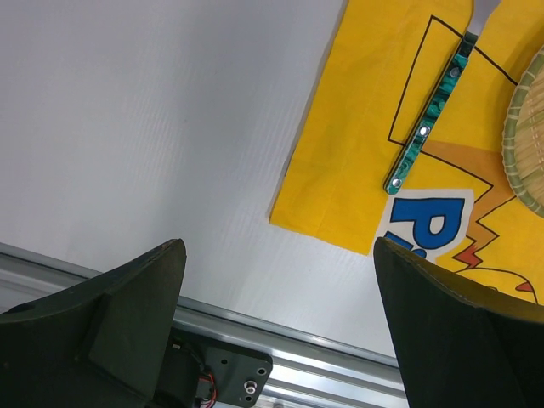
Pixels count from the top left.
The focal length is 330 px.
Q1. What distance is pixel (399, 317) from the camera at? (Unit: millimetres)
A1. Judging by eye, pixel (399, 317) is 117 mm from the camera.

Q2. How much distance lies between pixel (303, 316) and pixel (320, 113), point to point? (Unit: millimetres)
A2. A string stretched from pixel (303, 316) to pixel (320, 113) would measure 197 mm.

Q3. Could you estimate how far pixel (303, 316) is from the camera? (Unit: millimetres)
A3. The distance from the camera to pixel (303, 316) is 331 mm.

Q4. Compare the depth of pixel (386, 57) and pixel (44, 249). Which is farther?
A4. Between pixel (386, 57) and pixel (44, 249), the object deeper in the scene is pixel (44, 249).

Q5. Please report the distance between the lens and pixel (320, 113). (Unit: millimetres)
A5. Pixel (320, 113) appears at a camera distance of 261 mm.

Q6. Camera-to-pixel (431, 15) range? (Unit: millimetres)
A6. From where the picture was taken, pixel (431, 15) is about 239 mm away.

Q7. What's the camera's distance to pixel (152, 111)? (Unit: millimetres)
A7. The z-distance from the camera to pixel (152, 111) is 258 mm.

